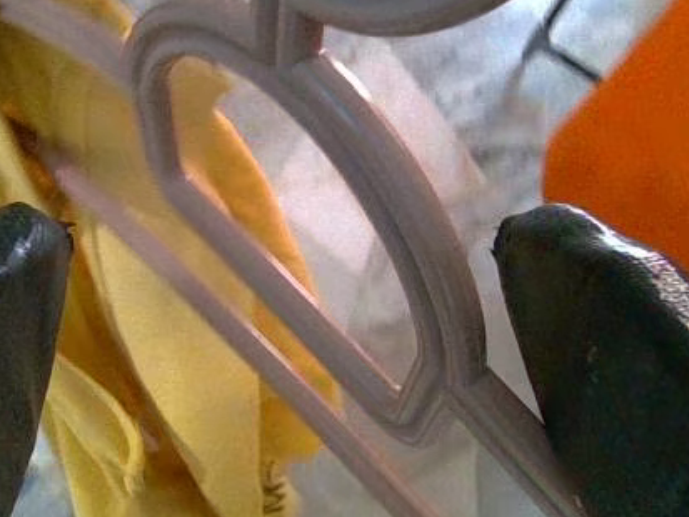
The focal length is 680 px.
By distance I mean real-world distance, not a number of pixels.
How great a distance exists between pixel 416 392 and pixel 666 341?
0.046 m

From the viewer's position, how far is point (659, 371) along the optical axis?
6.7 cm

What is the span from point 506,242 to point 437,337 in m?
0.017

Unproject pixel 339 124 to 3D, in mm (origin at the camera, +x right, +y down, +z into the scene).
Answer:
(-1, -17, 86)

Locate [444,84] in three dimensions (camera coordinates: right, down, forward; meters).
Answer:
(0.158, -0.280, 1.078)

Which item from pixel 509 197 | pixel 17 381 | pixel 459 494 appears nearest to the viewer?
pixel 17 381

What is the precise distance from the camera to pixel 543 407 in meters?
0.090

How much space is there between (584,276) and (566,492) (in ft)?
0.095

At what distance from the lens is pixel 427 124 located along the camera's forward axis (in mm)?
1039

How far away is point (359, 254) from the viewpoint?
93.2 centimetres

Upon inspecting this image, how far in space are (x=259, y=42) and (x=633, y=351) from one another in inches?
2.17

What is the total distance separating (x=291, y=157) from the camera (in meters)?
0.972

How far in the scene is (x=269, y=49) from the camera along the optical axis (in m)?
0.083

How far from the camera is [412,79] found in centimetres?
107.2

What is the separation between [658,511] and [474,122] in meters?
1.029

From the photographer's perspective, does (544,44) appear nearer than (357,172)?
No

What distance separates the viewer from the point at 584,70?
1.112 metres

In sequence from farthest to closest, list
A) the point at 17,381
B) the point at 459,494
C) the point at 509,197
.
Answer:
the point at 509,197 → the point at 459,494 → the point at 17,381

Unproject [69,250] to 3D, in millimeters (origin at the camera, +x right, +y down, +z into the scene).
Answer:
(-40, -1, 95)

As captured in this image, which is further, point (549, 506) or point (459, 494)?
point (459, 494)

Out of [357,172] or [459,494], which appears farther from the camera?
[459,494]

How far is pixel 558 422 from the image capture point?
0.087 meters

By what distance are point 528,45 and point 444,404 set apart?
1.143 metres
